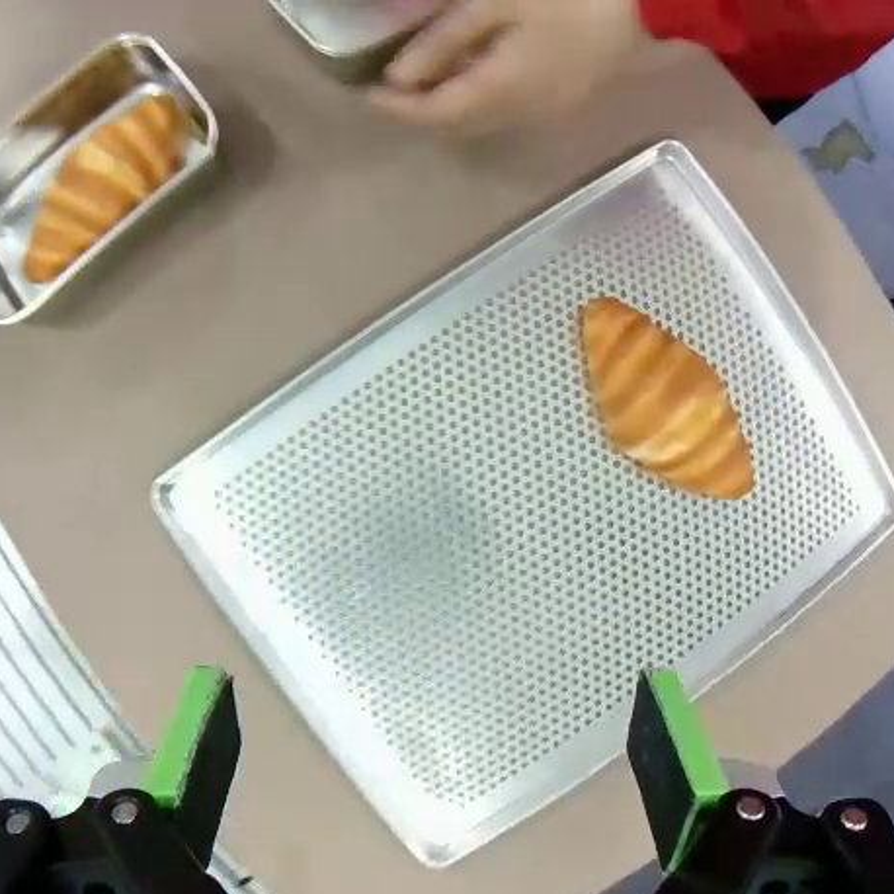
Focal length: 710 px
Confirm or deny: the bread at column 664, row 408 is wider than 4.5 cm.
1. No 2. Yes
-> 2
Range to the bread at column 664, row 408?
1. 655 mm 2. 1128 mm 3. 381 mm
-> 3
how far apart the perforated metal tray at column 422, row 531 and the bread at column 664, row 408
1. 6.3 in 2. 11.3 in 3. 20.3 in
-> 1
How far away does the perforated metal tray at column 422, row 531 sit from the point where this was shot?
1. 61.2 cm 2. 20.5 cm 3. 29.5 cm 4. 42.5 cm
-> 4
